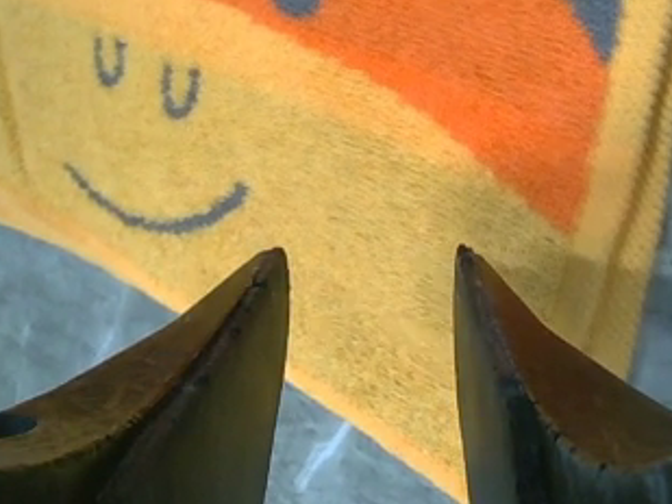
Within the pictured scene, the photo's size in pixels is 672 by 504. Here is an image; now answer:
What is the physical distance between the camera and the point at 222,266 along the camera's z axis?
0.707 feet

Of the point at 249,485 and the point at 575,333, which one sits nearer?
the point at 249,485

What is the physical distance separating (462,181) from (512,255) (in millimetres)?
17

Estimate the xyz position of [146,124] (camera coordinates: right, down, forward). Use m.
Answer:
(-0.049, -0.033, 0.223)

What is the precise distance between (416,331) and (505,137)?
1.87 inches

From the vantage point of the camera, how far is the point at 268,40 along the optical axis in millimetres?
188

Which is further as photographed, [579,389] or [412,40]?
[412,40]

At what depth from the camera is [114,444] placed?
0.240 feet

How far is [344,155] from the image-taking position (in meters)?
0.182

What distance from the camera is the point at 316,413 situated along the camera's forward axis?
0.217 metres

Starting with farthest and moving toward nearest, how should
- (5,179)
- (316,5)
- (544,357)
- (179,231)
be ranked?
(5,179) → (179,231) → (316,5) → (544,357)

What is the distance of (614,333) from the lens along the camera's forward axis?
6.04 inches

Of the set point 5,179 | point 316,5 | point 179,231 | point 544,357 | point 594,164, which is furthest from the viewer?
point 5,179

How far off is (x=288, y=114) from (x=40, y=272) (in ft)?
0.449

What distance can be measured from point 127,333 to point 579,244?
0.156 m

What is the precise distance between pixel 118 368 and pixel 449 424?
99mm

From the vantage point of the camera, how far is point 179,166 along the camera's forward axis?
0.218 meters

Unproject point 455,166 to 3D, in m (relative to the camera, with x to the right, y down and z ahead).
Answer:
(0.023, -0.017, 0.164)

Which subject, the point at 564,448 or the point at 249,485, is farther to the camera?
the point at 249,485

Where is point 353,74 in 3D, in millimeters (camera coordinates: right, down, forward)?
(4, -37, 175)

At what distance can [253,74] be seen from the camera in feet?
0.636

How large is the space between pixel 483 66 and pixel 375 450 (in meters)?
0.097

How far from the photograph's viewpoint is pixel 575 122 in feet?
0.476
